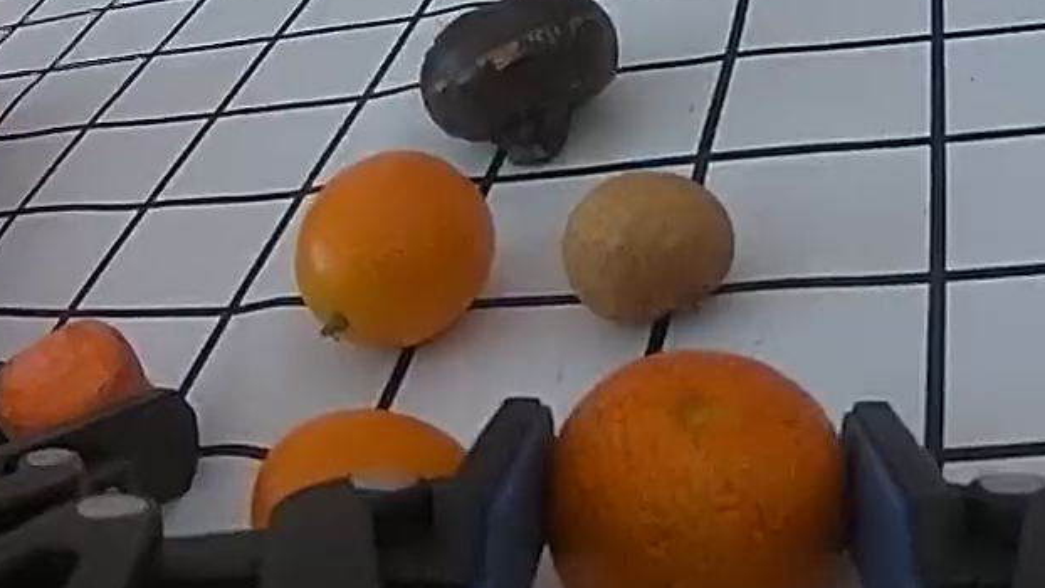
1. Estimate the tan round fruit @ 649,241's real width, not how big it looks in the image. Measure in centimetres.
2.8 cm
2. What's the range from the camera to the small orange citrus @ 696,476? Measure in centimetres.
11.8 cm
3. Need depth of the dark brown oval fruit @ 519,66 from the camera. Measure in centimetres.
24.5 cm
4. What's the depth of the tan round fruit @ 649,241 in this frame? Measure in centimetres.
19.9 cm
